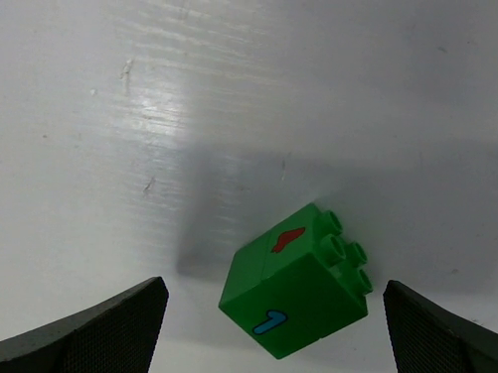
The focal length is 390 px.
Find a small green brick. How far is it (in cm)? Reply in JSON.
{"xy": [297, 285], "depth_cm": 11.9}
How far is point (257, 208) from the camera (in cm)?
14.0
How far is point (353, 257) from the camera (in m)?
0.14
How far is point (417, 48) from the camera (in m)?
0.11
